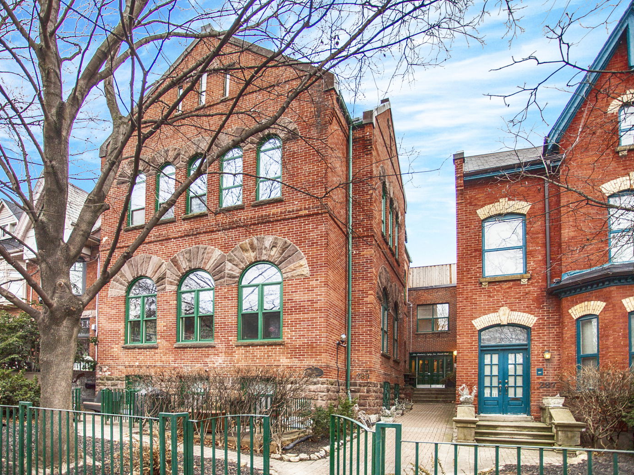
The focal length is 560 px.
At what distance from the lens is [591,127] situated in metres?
7.50

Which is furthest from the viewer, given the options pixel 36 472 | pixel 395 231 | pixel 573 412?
pixel 395 231

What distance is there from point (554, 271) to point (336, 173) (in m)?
6.69

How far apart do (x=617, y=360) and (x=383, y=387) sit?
276 inches

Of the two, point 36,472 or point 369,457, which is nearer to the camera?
point 36,472

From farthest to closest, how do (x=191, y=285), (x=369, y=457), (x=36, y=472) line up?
(x=191, y=285), (x=369, y=457), (x=36, y=472)

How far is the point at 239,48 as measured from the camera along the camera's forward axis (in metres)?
17.4

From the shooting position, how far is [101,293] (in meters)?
18.7

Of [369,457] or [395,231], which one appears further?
[395,231]

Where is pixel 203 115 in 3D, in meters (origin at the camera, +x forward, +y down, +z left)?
(9.92, -2.16, 2.00)

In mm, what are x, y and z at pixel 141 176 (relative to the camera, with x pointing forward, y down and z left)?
(18454, -2029, 5800)

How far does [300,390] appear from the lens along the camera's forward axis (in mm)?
13016

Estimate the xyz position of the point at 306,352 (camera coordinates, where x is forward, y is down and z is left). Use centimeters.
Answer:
(1463, 300, 29)

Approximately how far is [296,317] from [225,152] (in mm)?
6933

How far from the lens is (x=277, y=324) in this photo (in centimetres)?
1533

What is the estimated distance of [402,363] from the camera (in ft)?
78.0

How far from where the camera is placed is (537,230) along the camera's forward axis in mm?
16127

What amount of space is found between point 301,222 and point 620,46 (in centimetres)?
989

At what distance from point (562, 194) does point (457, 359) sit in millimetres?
5502

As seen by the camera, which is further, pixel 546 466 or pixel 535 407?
pixel 535 407

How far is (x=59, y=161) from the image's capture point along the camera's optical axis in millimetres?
9090

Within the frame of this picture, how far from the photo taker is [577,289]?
1493 centimetres

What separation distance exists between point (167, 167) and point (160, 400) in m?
8.17
